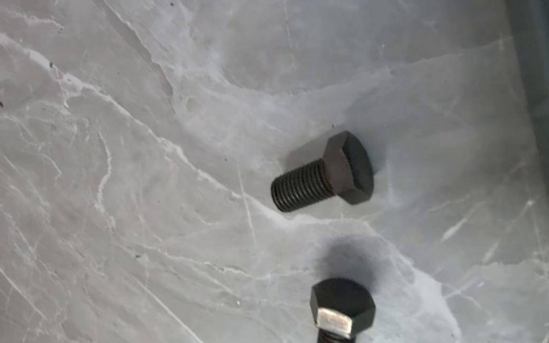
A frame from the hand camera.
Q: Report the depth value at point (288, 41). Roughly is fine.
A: The camera is 0.16 m from point (288, 41).
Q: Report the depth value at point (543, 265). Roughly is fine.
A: The camera is 0.12 m from point (543, 265).
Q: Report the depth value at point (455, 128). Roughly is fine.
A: The camera is 0.13 m from point (455, 128).
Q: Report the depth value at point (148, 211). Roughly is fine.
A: The camera is 0.20 m from point (148, 211).
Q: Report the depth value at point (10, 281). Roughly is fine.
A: The camera is 0.25 m from point (10, 281).
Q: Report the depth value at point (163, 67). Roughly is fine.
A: The camera is 0.19 m from point (163, 67).
